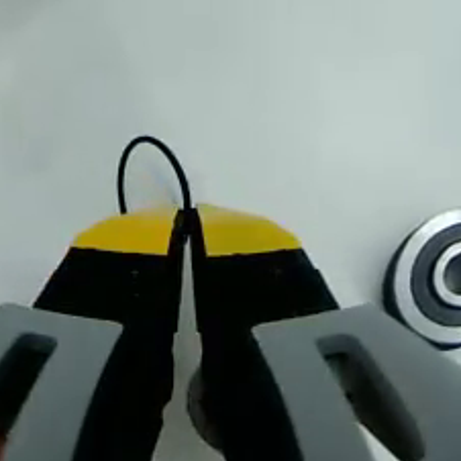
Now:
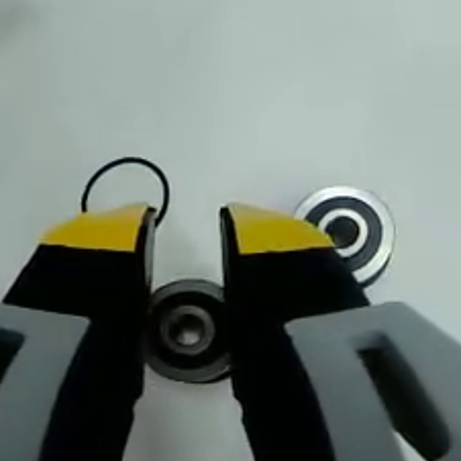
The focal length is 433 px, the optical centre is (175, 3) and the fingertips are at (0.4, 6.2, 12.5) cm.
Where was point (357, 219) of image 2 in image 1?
out of view
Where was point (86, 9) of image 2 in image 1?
out of view
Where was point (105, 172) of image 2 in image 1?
[128, 157]
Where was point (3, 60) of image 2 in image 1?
[36, 37]
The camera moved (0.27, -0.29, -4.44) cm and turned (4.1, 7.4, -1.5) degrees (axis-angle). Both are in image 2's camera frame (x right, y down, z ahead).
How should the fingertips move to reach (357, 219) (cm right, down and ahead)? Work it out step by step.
Same point in image 1: out of view, so can't triangulate
Estimated depth ≈ 13.4 cm
Right of the camera ≈ 6.7 cm
Down from the camera ≈ 7.9 cm
Offset = (right, down, depth) - fingertips = (6.7, 7.9, 13.4) - (0.4, 6.2, 12.5) = (6.3, 1.7, 0.9) cm
Between the fingers? no
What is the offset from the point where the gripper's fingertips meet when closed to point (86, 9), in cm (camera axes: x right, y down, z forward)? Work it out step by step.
Same point in image 1: out of view, so can't triangulate
Estimated depth ≈ 29.6 cm
Right of the camera = (x - centre x) × depth / focal length = (86 - 175) × 29.6 / 433 = -6.1 cm
Down from the camera = (y - centre y) × depth / focal length = (9 - 3) × 29.6 / 433 = 0.4 cm
Offset = (right, down, depth) - fingertips = (-6.1, 0.4, 29.6) - (0.4, 6.2, 12.5) = (-6.5, -5.8, 17.1) cm
Between the fingers? no
